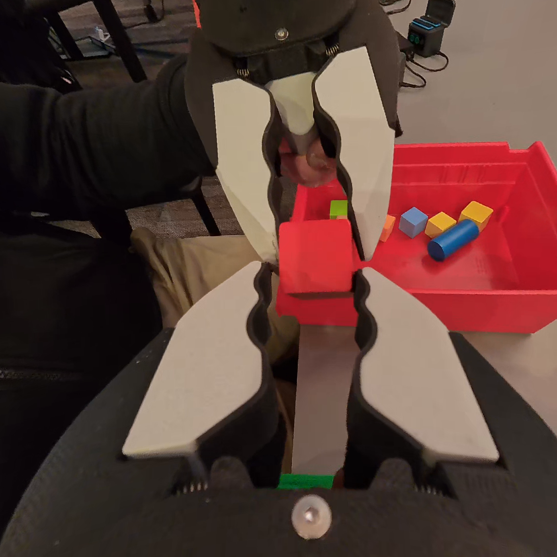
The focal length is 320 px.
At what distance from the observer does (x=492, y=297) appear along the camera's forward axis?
0.264 m

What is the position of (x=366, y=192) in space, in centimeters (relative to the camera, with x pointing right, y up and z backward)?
(3.9, 3.6, -13.3)

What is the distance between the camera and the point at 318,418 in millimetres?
324

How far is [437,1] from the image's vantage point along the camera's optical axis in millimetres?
704

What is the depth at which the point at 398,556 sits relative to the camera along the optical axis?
0.137 ft

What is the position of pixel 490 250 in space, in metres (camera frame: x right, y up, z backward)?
(0.282, 0.036, -0.396)

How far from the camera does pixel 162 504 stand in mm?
51

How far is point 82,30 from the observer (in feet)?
10.938

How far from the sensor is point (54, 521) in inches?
2.12

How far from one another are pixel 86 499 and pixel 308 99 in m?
0.183

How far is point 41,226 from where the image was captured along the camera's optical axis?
37.2cm

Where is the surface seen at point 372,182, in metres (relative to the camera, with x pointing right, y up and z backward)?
(0.041, 0.040, -0.133)

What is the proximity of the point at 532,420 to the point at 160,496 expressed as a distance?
74mm

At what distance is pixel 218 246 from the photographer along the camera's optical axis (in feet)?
1.657
